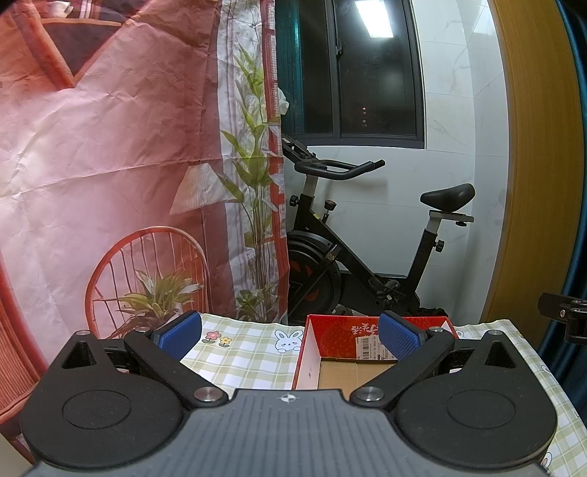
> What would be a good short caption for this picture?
Robot gripper over a checked tablecloth
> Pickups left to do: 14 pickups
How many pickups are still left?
14 pickups
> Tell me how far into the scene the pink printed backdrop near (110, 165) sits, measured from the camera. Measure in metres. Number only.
0.459
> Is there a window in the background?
Yes, there is a dark-framed window on the back wall.
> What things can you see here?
I can see a black gripper with blue pads, an open red box, a checked cloth, an exercise bike, a window, curtains and a pink printed sheet.
